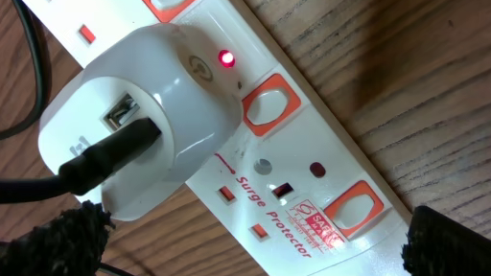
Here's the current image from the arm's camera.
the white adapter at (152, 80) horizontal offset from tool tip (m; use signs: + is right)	-0.03
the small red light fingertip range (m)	0.06
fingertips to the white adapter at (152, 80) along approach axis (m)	0.01
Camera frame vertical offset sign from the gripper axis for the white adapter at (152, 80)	up
